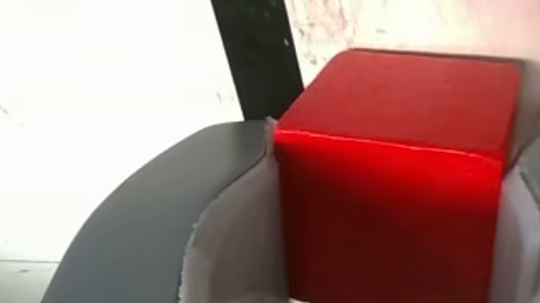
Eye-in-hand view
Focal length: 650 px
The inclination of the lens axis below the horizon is 53°.
